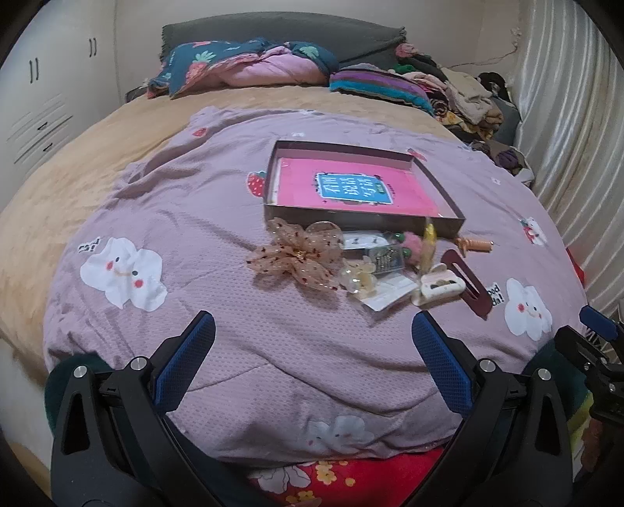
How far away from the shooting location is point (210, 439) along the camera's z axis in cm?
14.9

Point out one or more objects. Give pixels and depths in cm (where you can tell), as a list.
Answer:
- maroon clip (470, 282): 26.0 cm
- sheer dotted bow (300, 257): 25.5 cm
- quilt (218, 218): 31.6 cm
- shallow dark box (360, 220): 30.4 cm
- orange spiral tie (473, 245)

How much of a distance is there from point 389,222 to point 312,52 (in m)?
1.295

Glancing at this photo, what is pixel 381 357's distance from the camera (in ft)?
0.684

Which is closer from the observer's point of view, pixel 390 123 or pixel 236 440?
pixel 236 440

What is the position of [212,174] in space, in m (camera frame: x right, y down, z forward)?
(-0.176, -0.131, 0.388)

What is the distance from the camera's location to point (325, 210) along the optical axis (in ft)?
0.956

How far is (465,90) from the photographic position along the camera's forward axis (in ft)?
4.196

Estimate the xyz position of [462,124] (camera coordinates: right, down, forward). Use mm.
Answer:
(1159, -952, 1400)

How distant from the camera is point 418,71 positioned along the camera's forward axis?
4.384 ft

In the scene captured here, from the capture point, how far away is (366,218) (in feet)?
0.995

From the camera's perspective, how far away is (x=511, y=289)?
280 mm

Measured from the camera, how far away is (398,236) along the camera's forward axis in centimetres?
29.3

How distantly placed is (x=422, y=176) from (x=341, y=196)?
0.204m

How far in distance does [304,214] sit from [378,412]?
0.242 meters

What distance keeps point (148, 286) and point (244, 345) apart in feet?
0.455

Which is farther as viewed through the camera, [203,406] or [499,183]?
[499,183]

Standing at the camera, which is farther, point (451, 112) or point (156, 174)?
point (451, 112)
